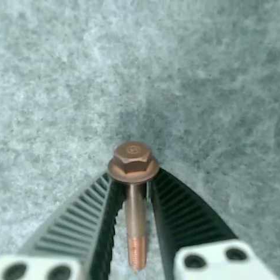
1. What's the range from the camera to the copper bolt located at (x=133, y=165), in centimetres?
approximately 10.9 cm
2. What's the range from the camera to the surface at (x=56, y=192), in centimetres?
approximately 14.1 cm
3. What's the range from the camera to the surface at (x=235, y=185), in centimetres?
approximately 13.2 cm
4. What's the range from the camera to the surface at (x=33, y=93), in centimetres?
approximately 13.0 cm
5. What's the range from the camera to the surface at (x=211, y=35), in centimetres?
approximately 11.8 cm
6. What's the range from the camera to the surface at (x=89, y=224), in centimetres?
approximately 9.3 cm
